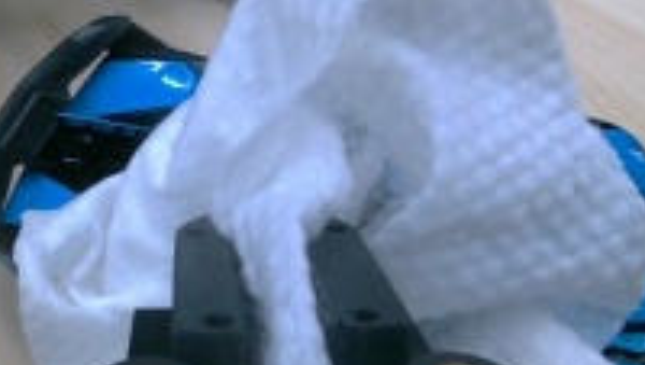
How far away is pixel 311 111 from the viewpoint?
9.8 centimetres

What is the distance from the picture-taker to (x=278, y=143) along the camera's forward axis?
0.097m

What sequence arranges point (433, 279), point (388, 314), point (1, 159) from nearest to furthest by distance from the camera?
point (388, 314) → point (433, 279) → point (1, 159)

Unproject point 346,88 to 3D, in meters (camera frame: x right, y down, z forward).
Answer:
(0.003, -0.012, 0.097)

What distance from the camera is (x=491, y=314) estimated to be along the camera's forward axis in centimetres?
9.6

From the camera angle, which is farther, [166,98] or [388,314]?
[166,98]

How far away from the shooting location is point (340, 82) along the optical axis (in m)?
0.097

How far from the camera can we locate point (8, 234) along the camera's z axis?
13.3cm

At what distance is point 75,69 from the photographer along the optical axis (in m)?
0.158

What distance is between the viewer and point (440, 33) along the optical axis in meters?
0.096

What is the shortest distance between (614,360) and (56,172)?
11.2cm

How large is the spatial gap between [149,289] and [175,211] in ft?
0.037

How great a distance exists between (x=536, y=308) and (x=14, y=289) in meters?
0.118

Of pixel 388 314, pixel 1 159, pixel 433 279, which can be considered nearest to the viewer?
pixel 388 314

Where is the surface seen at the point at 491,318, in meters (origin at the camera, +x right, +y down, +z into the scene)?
(0.022, 0.018, 0.096)

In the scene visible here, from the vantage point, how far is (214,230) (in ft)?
0.297

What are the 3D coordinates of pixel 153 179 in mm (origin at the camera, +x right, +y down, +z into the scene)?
(-24, 0, 97)

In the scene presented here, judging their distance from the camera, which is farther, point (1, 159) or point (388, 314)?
point (1, 159)

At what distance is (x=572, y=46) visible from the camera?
20.6 cm

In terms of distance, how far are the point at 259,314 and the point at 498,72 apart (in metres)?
0.044

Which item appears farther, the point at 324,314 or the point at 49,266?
the point at 49,266
